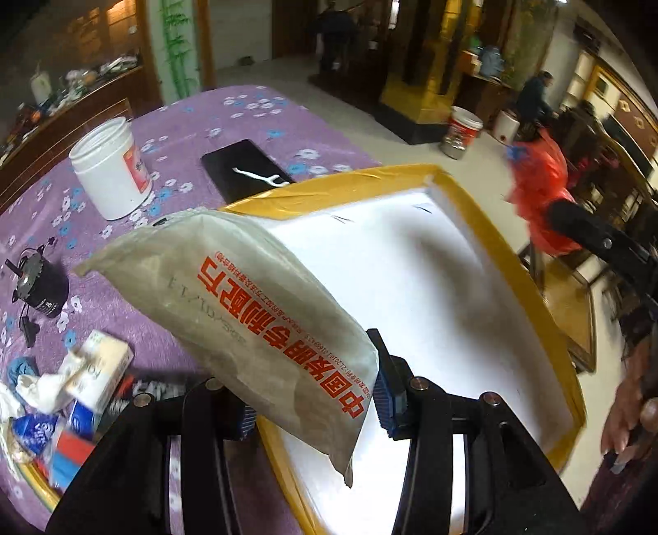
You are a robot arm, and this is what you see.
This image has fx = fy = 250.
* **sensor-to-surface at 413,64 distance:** 1338 mm
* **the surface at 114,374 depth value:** 130 mm
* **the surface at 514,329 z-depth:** 182 mm
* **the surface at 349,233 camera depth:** 234 mm
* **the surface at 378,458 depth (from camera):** 134 mm
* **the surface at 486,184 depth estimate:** 1641 mm
